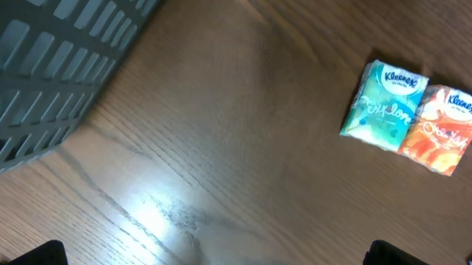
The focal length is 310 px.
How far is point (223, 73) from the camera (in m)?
0.318
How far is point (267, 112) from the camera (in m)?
0.319
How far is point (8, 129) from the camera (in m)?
0.197
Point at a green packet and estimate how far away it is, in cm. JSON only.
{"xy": [380, 118], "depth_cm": 28.4}
